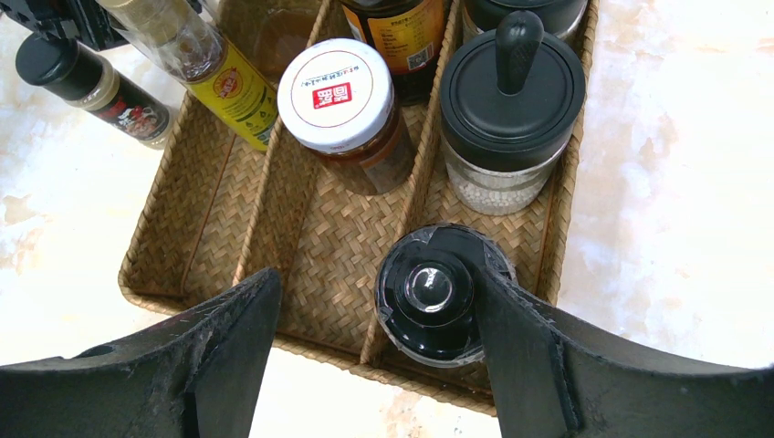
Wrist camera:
<question>The black-capped spice bottle at column 57, row 66 sits on which side of the fingers, left or right?</question>
<answer>My answer: left.</answer>
<question>The black-topped jar at column 436, row 259 sits on which side of the fingers, left or right?</question>
<answer>My answer: right.</answer>
<question>How far in the gripper's pointing direction does the black-capped spice bottle at column 57, row 66 lie beyond the fingertips?</question>
<answer>Estimated 0.147 m.</answer>
<question>Compute the depth of the black-topped jar at column 436, row 259 in camera coordinates.</question>
<answer>The black-topped jar at column 436, row 259 sits about 0.133 m away.</answer>
